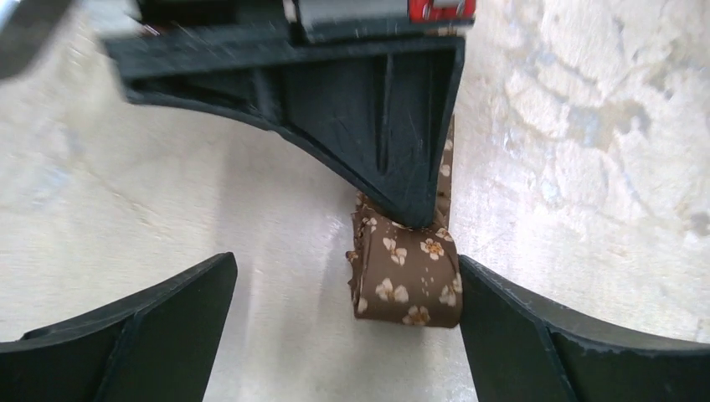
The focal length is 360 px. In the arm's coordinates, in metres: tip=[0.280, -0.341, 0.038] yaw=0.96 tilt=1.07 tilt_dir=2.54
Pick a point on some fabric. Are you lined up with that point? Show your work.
Fabric: pixel (405, 282)
Spot straight below the gripper: (345, 266)
Gap right in the image ≈ 0.024 m
Gap up in the image ≈ -0.009 m
Image right, in the arm's axes = (cos(yaw), sin(yaw)) = (cos(0.96), sin(0.96)) = (0.574, 0.819)
Image up, in the arm's axes = (-sin(yaw), cos(yaw)) = (-0.819, 0.574)
Move = gap right × image right + gap up × image up = 0.024 × (0.574, 0.819) + (-0.009) × (-0.819, 0.574) = (0.021, 0.014) m
New position = tip + move = (0.280, -0.341) + (0.021, 0.014) = (0.301, -0.327) m
Length of the move = √(0.021² + 0.014²) = 0.025 m
Lined up (within 0.02 m)? 0.025 ≥ 0.02, so no
